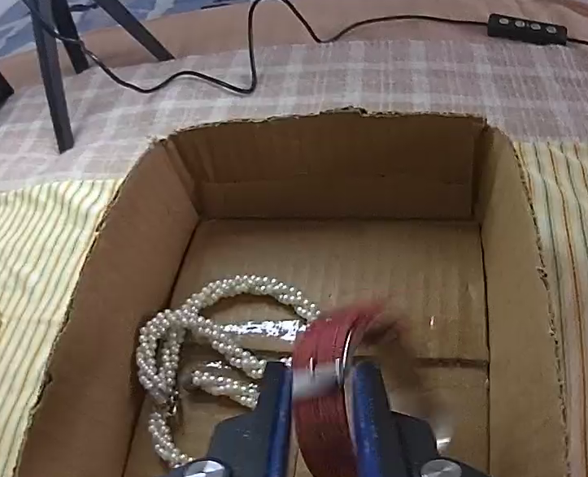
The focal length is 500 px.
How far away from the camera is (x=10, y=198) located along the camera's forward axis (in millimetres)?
339

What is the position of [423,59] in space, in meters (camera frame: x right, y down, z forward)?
(0.097, -0.137, 0.357)

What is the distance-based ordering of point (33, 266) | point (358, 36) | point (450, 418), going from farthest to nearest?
point (358, 36), point (33, 266), point (450, 418)

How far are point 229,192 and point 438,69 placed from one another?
192 mm

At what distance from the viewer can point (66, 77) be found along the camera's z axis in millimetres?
469

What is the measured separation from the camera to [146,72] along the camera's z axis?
0.422m

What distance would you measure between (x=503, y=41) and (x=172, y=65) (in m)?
0.285

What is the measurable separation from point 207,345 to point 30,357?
112mm

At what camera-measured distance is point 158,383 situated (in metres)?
0.209

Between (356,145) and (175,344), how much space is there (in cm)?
12.5

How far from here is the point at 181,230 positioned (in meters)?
0.262

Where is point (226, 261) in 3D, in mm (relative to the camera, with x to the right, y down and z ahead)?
(-35, 12, 257)

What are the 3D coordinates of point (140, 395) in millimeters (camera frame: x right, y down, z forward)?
(-72, 72, 216)

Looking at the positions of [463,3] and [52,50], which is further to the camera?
[463,3]

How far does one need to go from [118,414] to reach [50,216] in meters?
0.174

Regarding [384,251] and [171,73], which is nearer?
[384,251]

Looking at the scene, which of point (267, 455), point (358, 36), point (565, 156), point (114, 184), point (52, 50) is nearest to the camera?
point (267, 455)

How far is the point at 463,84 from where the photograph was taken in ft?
1.087

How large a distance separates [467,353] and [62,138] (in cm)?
34.7

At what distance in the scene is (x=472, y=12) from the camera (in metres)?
0.399

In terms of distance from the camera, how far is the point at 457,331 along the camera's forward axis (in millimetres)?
207

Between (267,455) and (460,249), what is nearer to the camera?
(267,455)

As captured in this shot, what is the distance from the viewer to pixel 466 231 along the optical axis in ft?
0.777
